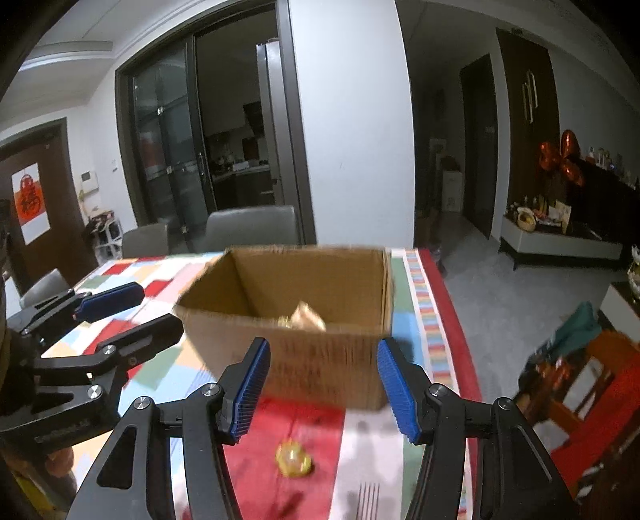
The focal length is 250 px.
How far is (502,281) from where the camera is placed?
1.625 meters

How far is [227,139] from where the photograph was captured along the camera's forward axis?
131.42 inches

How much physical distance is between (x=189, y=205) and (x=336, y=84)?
135.6 centimetres

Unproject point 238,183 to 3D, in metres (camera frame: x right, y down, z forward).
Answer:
(-1.280, -1.377, 3.353)

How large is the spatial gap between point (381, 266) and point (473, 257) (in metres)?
2.131

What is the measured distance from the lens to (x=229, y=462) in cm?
21.4

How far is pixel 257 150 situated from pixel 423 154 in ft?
8.375

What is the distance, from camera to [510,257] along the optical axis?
1913 millimetres

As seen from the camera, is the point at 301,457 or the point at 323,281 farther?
the point at 323,281

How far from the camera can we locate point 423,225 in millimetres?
1798

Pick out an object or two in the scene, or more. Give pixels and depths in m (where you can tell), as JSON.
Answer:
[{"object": "small gold-wrapped round snack", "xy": [294, 463], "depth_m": 0.202}, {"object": "table", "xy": [424, 320], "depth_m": 0.398}, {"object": "open brown cardboard box", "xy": [320, 320]}]

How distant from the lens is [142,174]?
60.30 inches

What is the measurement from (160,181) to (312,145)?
129.9 centimetres

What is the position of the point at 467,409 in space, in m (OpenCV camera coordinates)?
(0.051, 0.048, 0.068)

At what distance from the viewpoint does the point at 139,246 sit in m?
0.862

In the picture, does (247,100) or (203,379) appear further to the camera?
(247,100)

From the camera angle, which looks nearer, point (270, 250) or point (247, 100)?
point (270, 250)

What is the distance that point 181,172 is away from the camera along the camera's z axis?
1500 millimetres
